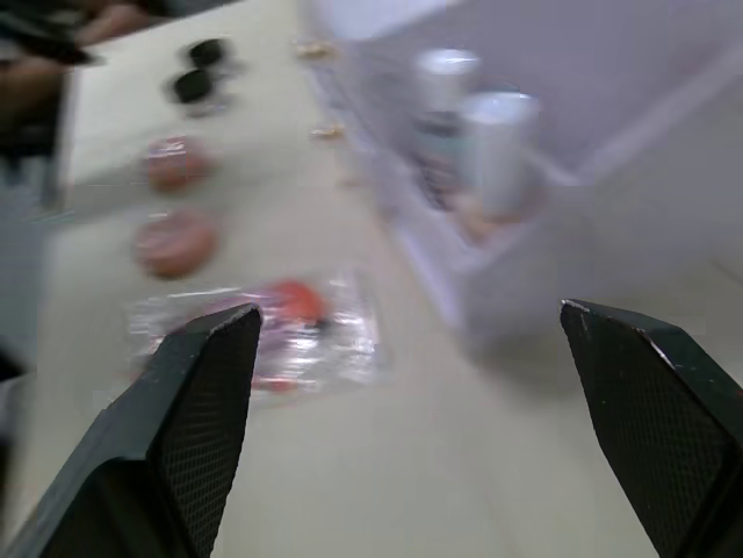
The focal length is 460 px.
Q1. How far should the jaws open to grab the round compact at (174, 244)?
[a] 5 centimeters [b] 10 centimeters
A1. a

Q2. Hey, which is nearer the camera, the white cap at (445, 70) or the round compact at (174, 244)?
[a] the round compact [b] the white cap
A2. b

